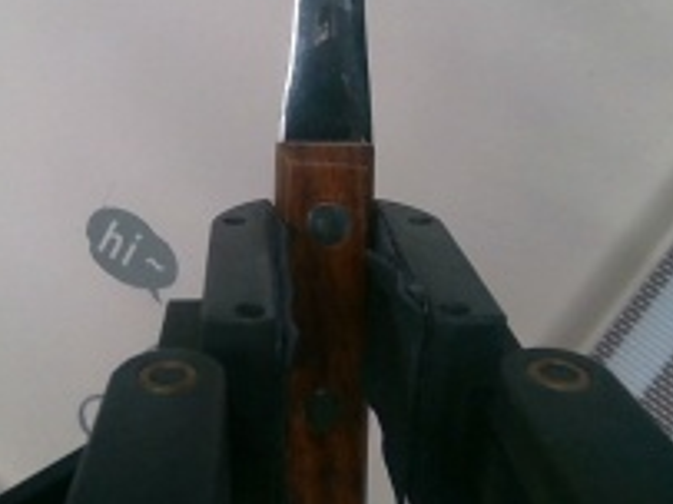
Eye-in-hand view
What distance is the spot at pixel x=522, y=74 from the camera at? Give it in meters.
0.20
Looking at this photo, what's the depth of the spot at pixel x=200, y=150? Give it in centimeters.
21
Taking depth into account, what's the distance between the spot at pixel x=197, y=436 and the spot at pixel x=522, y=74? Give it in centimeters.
16
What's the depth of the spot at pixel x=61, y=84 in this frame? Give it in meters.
0.21
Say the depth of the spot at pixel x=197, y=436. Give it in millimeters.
60
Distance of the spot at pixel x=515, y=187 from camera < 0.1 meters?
no
